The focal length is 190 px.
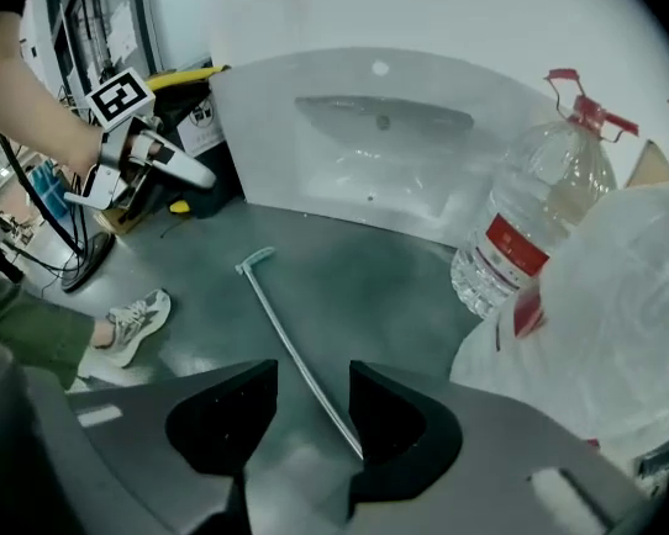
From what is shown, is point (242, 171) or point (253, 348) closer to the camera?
point (253, 348)

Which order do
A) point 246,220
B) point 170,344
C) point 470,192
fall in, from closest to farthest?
point 170,344
point 470,192
point 246,220

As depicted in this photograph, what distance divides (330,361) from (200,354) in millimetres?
318

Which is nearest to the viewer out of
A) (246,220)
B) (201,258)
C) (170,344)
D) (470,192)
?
(170,344)

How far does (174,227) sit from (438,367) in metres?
1.13

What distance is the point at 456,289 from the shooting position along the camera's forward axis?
482 mm

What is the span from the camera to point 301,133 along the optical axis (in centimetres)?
46.1

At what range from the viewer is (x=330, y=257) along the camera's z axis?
0.57 metres

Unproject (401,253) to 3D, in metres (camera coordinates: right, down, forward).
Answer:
(0.213, -0.045, 0.583)

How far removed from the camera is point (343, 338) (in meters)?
0.41

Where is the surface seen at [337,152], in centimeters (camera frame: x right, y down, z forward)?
(1.5, -33.0, 49.1)

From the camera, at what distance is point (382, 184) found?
1.761 feet

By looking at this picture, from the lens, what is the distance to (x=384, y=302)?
473 millimetres

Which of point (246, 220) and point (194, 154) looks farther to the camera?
point (246, 220)

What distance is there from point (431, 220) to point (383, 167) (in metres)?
0.23

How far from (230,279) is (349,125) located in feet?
1.80

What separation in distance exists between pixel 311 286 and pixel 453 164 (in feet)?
1.63

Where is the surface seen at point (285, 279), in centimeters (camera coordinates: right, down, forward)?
(-13.8, 3.3, 51.7)

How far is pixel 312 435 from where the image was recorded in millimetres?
280

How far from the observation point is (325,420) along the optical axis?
0.982 feet

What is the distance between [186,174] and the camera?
157 millimetres

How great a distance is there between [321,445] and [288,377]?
0.496 ft
